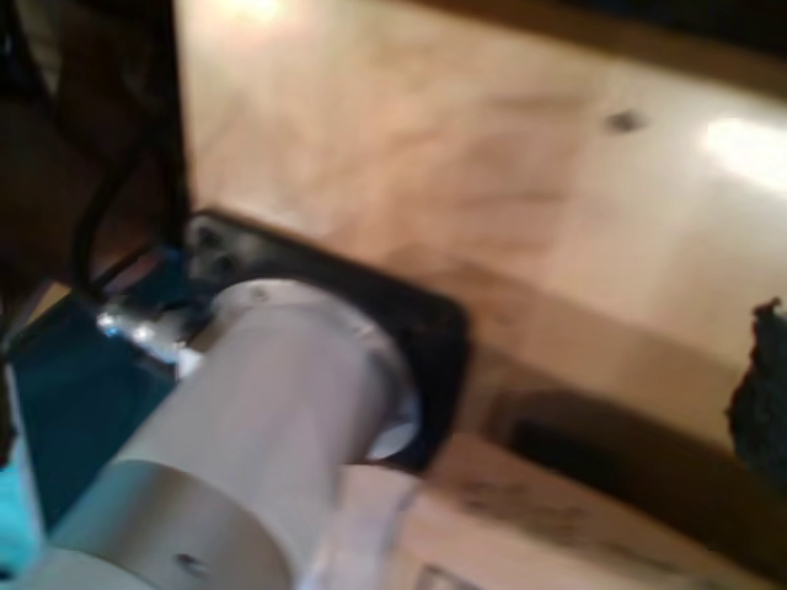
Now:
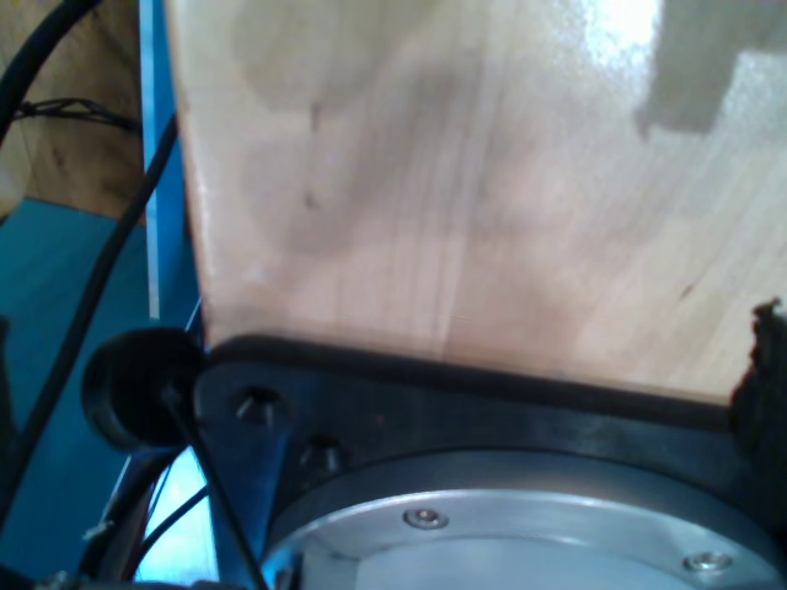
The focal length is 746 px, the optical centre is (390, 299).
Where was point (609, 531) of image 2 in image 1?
[329, 308]
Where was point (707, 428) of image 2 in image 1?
[366, 270]
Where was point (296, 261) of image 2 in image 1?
[229, 175]
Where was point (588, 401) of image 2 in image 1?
[327, 252]
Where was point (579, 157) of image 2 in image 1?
[307, 151]
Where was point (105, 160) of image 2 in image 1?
hidden
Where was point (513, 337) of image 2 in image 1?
[300, 219]
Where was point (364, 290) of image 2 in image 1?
[250, 191]
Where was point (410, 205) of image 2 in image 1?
[261, 160]
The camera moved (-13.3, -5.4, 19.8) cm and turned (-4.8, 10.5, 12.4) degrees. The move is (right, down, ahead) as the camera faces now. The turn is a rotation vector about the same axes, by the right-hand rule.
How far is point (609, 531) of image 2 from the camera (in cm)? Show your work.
Same point in image 1: (329, 308)
Lens distortion: small
With the camera's turn undone = (329, 308) rotated by (4.8, -10.5, -12.4) degrees = (185, 273)
Parallax in x = 185 − 609 = -424 px
Pixels from centre = 185 − 390 = -205 px
Depth = (focal length × move right − pixels from centre × move ahead) / parallax = (746 × (-13.3) − (-205) × 19.8) / (-424) = (-9921.8 − (-4059)) / (-424) = -5862.8 / (-424) = 13.8 cm
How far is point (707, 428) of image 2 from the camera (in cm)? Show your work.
Same point in image 1: (366, 270)
Lens distortion: small
With the camera's turn undone = (366, 270) rotated by (4.8, -10.5, -12.4) degrees = (214, 227)
Parallax in x = 214 − 707 = -493 px
Pixels from centre = 214 − 390 = -176 px
Depth = (focal length × move right − pixels from centre × move ahead) / parallax = (746 × (-13.3) − (-176) × 19.8) / (-493) = (-9921.8 − (-3484.8)) / (-493) = -6437 / (-493) = 13.1 cm
